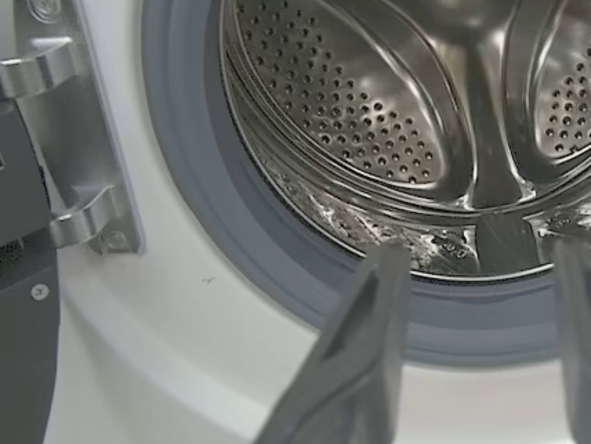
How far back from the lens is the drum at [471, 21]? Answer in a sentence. The z-distance from the camera to the drum at [471, 21] is 69.2 cm.
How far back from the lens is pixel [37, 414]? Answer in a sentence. The z-distance from the camera to pixel [37, 414] is 37.1 cm.
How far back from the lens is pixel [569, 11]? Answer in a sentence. The z-distance from the camera to pixel [569, 11] is 66.8 cm.
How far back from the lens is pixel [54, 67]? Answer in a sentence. The z-distance from the camera to pixel [54, 67] is 35.4 cm.
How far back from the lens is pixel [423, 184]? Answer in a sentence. The z-distance from the camera to pixel [423, 184] is 78.7 cm.
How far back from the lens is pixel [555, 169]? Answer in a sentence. The z-distance from the camera to pixel [555, 169] is 74.8 cm.
